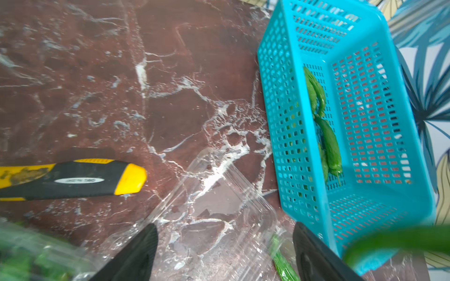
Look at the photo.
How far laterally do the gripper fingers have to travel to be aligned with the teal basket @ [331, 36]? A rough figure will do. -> Around 22 cm right.
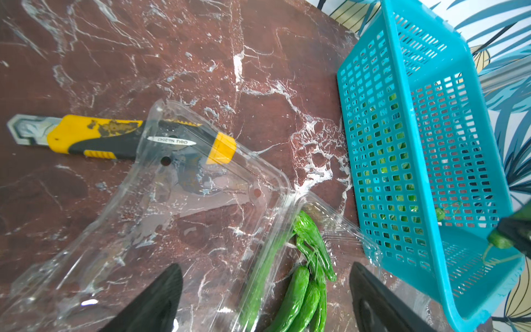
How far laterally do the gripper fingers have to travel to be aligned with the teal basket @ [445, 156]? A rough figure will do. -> Around 34 cm right.
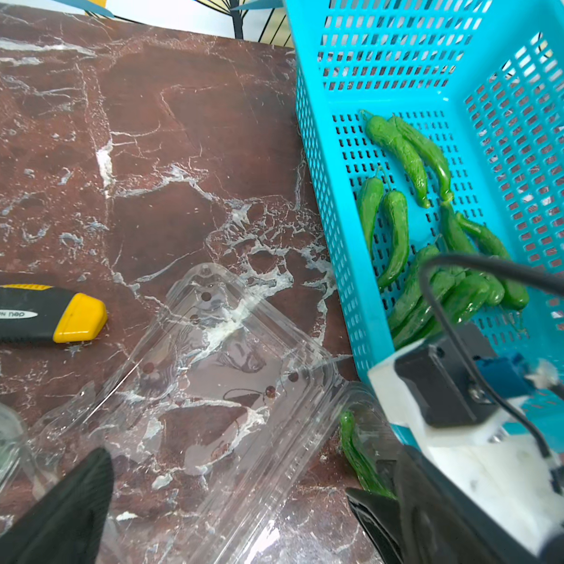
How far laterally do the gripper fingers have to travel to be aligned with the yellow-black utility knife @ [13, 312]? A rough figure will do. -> Around 15 cm left.
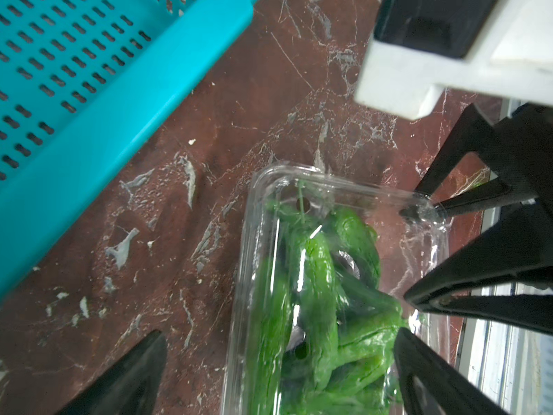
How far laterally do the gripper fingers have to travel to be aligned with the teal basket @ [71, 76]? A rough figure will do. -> Around 14 cm left.
